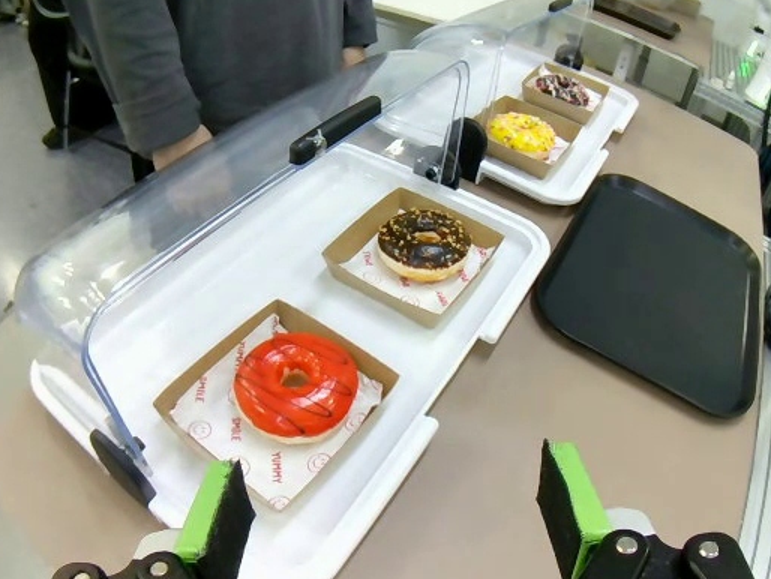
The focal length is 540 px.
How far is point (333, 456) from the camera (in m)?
0.39
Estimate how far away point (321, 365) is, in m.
0.41
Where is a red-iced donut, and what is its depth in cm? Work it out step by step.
Position in the image: (297, 381)
Endpoints: (243, 360), (347, 412)
Span in the image = √((347 − 243)² + (412 − 360)²) = 116 px
Physical span ≈ 9.0 cm
Depth = focal length × physical span / span in the image = 540 × 9.0 / 116 = 41.9 cm
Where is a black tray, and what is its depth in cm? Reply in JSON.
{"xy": [648, 281], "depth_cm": 56.8}
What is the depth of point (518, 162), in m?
0.67
